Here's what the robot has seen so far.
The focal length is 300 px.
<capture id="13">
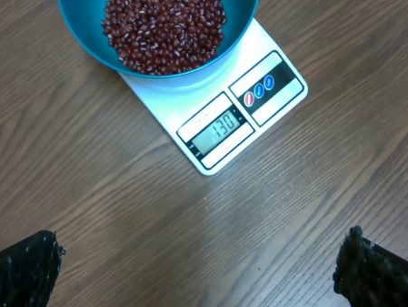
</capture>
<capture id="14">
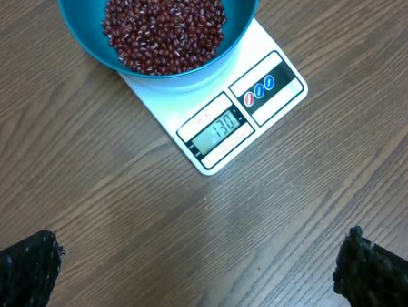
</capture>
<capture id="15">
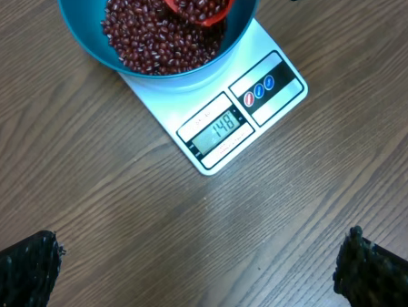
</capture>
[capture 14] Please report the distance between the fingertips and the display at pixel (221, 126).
~228 mm
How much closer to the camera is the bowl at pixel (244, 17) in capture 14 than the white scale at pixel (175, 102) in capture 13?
48 mm
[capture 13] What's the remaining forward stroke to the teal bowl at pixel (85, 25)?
~211 mm
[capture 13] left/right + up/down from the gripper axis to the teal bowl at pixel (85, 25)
left 106 mm and up 52 mm
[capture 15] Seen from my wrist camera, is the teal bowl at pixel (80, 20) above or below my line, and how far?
up 56 mm
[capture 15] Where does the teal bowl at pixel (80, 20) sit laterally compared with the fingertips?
left 106 mm
